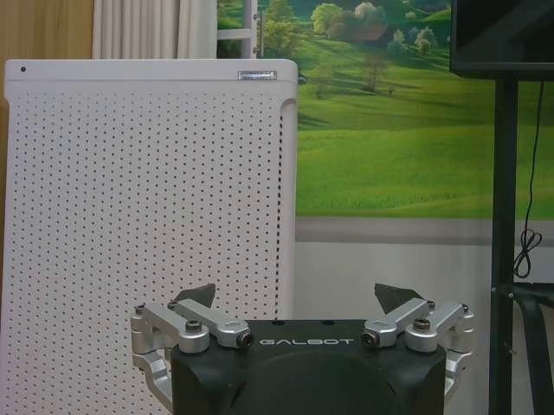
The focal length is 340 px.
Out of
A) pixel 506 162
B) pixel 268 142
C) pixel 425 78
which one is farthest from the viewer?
pixel 425 78

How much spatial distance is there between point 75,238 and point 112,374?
0.262 metres

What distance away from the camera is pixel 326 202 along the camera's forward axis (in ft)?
3.705

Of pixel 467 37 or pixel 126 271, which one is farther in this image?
pixel 467 37

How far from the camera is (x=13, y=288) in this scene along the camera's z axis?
0.639 metres

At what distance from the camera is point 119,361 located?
2.047 feet

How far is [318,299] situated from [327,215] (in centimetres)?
28.1

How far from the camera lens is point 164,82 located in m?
0.629

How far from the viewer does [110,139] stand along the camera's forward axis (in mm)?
631

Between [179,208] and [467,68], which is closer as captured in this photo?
[179,208]

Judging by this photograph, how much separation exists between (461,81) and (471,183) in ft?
1.089

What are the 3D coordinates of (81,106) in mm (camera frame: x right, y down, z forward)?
(-366, -200, 635)

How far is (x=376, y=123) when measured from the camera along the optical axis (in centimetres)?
111.6

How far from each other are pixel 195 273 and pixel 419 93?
3.047 ft

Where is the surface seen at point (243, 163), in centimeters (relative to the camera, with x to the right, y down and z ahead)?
(-6.1, -8.9, 61.6)

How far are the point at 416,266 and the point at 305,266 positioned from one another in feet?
1.184

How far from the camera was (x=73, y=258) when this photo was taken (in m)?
0.632

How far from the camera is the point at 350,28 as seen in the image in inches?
44.19

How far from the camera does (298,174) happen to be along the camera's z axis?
112.8 cm

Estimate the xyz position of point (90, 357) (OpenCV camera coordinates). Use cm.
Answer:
(-34.6, 26.7, 62.8)

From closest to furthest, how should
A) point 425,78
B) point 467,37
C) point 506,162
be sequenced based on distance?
point 467,37 → point 506,162 → point 425,78

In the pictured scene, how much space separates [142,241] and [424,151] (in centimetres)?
90.7

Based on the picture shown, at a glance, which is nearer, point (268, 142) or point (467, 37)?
point (268, 142)
